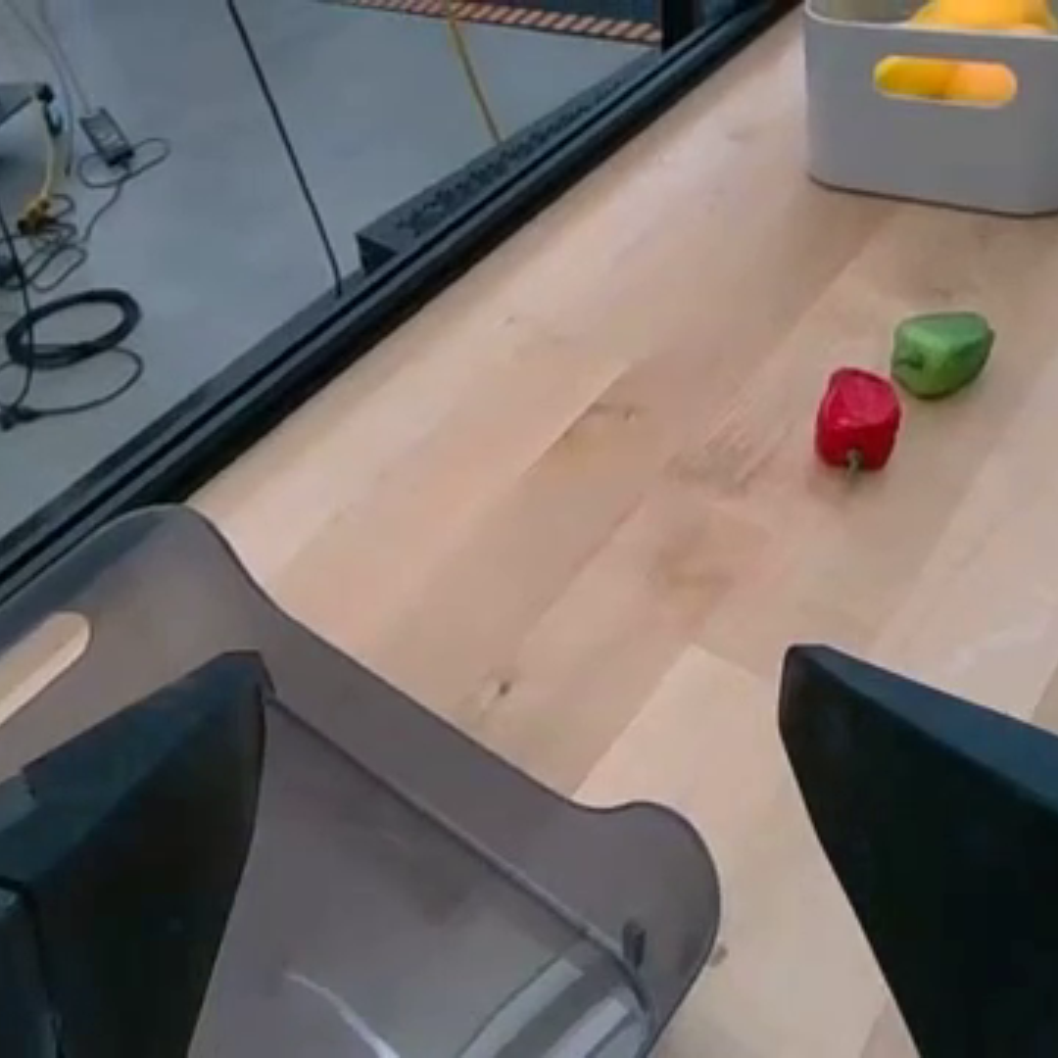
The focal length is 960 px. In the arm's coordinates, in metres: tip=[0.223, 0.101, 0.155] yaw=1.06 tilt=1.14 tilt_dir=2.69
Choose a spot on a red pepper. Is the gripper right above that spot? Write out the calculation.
Red pepper: at (856, 415)
Where the gripper would land: below the picture
Error right in the picture: about 0.124 m
Error up in the picture: about 0.207 m
Picture right, in the arm's axes = (cos(yaw), sin(yaw)) = (cos(1.06), sin(1.06)) = (0.489, 0.872)
Picture up, in the arm's axes = (-sin(yaw), cos(yaw)) = (-0.872, 0.489)
Move = error right * picture right + error up * picture up = 0.124 * (0.489, 0.872) + 0.207 * (-0.872, 0.489) = (-0.120, 0.209) m
New position = tip + move = (0.223, 0.101) + (-0.120, 0.209) = (0.103, 0.310) m
Distance to move = sqrt((-0.120)^2 + 0.209^2) = 0.241 m
Lined up (within 0.02 m)? 0.241 >= 0.02, so no
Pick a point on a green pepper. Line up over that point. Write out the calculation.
Green pepper: at (941, 339)
Where the gripper would land: below the picture
Error right in the picture: about 0.165 m
Error up in the picture: about 0.241 m
Picture right, in the arm's axes = (cos(yaw), sin(yaw)) = (cos(1.06), sin(1.06)) = (0.489, 0.872)
Picture up, in the arm's axes = (-sin(yaw), cos(yaw)) = (-0.872, 0.489)
Move = error right * picture right + error up * picture up = 0.165 * (0.489, 0.872) + 0.241 * (-0.872, 0.489) = (-0.129, 0.262) m
New position = tip + move = (0.223, 0.101) + (-0.129, 0.262) = (0.094, 0.363) m
Distance to move = sqrt((-0.129)^2 + 0.262^2) = 0.292 m
Lined up already (within 0.02 m)? 0.292 >= 0.02, so no
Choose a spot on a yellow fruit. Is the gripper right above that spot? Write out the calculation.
Yellow fruit: at (983, 83)
Where the gripper would land: below the picture
Error right in the picture: about 0.220 m
Error up in the picture: about 0.370 m
Picture right, in the arm's axes = (cos(yaw), sin(yaw)) = (cos(1.06), sin(1.06)) = (0.489, 0.872)
Picture up, in the arm's axes = (-sin(yaw), cos(yaw)) = (-0.872, 0.489)
Move = error right * picture right + error up * picture up = 0.220 * (0.489, 0.872) + 0.370 * (-0.872, 0.489) = (-0.215, 0.373) m
New position = tip + move = (0.223, 0.101) + (-0.215, 0.373) = (0.008, 0.474) m
Distance to move = sqrt((-0.215)^2 + 0.373^2) = 0.431 m
Lined up (within 0.02 m)? 0.431 >= 0.02, so no
